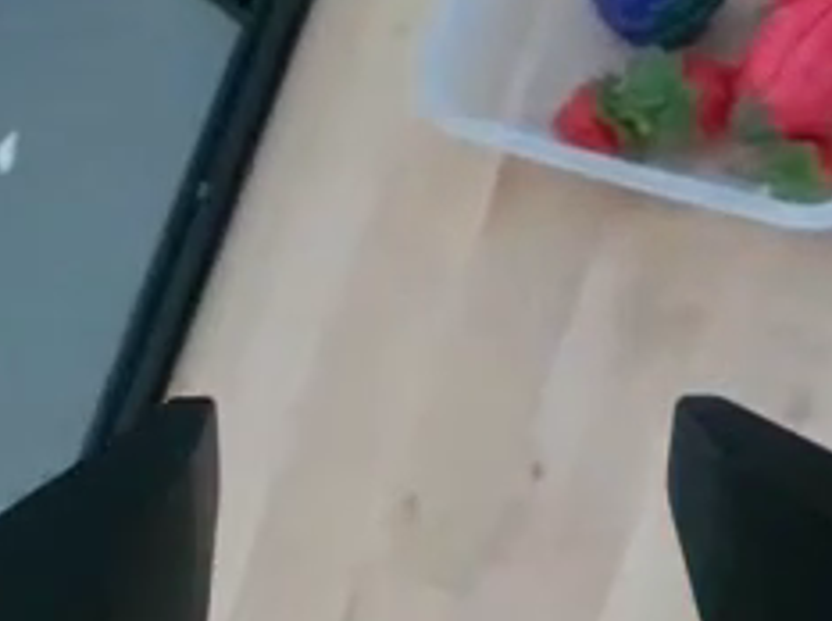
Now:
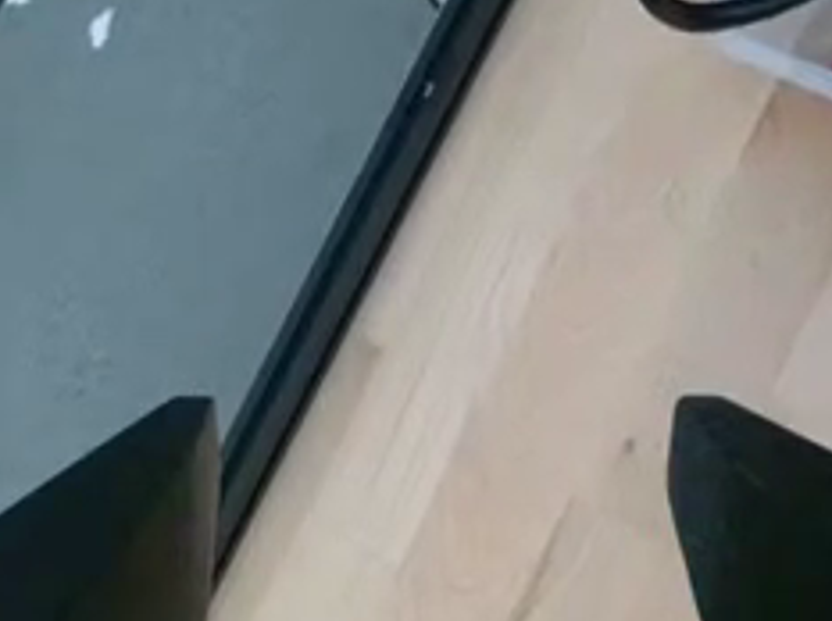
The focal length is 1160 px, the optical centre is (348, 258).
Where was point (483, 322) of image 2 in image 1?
[273, 404]
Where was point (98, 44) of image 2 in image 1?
[4, 169]
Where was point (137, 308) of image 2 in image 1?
[66, 421]
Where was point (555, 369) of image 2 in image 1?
[339, 440]
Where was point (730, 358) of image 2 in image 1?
[491, 414]
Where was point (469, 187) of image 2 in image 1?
[250, 279]
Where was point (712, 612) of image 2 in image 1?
on the gripper
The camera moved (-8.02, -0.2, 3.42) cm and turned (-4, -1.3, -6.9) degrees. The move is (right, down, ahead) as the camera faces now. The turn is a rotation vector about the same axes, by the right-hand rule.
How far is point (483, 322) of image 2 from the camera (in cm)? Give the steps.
Same point in image 1: (273, 404)
Lens distortion: small
Without the rotation = (273, 404) rotated by (4, 1.3, 6.9) degrees = (288, 314)
Parallax in x = 288 - 483 = -195 px
Pixels from centre = 288 - 348 = -60 px
Depth = (focal length * move right - pixels from centre * move ahead) / parallax = (1160 * (-8.02) - (-60) * 3.42) / (-195) = (-9303.2 - (-205.2)) / (-195) = -9098 / (-195) = 46.7 cm
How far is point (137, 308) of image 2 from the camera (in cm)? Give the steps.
Same point in image 1: (66, 421)
Lens distortion: small
Without the rotation = (66, 421) rotated by (4, 1.3, 6.9) degrees = (83, 306)
Parallax in x = 83 - 137 = -54 px
Pixels from centre = 83 - 348 = -265 px
Depth = (focal length * move right - pixels from centre * move ahead) / parallax = (1160 * (-8.02) - (-265) * 3.42) / (-54) = (-9303.2 - (-906.3)) / (-54) = -8396.9 / (-54) = 155.5 cm
